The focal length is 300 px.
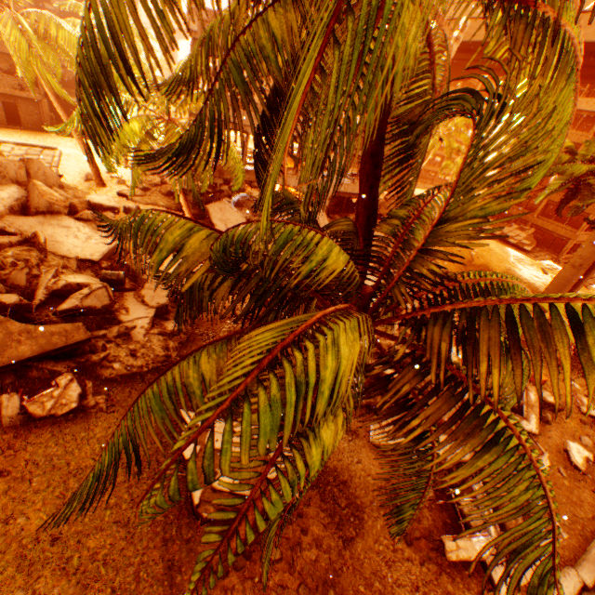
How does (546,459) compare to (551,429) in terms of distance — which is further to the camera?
(551,429)

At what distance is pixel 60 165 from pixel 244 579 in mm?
28239

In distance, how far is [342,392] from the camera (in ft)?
5.04

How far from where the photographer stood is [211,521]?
711 cm

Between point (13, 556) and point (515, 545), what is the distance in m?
8.37

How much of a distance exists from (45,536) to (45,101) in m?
37.6

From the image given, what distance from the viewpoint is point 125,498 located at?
271 inches

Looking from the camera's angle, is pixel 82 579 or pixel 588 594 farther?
pixel 588 594

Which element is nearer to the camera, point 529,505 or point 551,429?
point 529,505

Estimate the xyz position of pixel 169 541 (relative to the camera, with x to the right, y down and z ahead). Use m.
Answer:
(-2.87, 5.47, 6.67)

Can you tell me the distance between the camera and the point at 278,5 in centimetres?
263

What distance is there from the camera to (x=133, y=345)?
10.7m

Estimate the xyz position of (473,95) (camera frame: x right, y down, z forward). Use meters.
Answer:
(1.25, -1.43, 2.10)

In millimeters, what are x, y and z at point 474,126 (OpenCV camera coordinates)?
(1236, -1191, 2076)

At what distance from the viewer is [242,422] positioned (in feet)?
3.68

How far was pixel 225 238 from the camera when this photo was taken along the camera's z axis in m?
1.81

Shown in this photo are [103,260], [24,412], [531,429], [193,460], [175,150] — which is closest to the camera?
[193,460]

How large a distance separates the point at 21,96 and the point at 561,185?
43.7m

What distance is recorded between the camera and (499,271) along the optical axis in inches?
1131

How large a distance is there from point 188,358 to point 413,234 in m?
2.47

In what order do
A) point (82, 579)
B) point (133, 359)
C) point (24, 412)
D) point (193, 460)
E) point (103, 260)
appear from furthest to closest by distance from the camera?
1. point (103, 260)
2. point (133, 359)
3. point (24, 412)
4. point (82, 579)
5. point (193, 460)

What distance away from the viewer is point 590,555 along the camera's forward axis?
8578mm

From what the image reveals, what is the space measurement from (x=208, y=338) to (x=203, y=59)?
964cm
